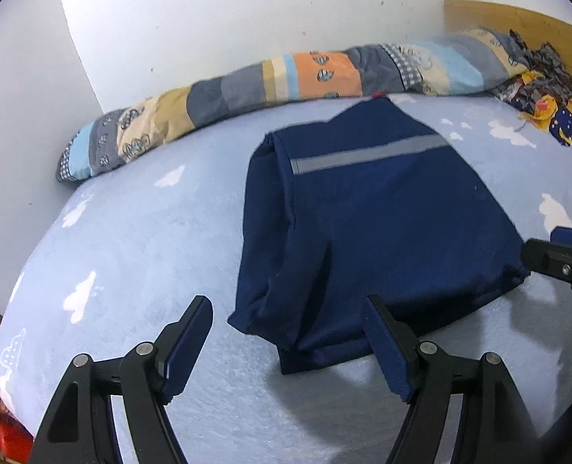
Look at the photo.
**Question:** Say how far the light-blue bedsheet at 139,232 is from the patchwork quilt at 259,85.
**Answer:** Roughly 46.2cm in a straight line.

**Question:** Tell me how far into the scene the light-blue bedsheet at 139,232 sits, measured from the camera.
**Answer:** That's 33.5cm.

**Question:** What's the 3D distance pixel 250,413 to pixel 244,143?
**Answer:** 45.9cm or so.

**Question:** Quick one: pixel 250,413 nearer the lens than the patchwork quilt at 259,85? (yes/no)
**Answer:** yes

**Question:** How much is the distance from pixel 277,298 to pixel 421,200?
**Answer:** It's about 17.6cm.

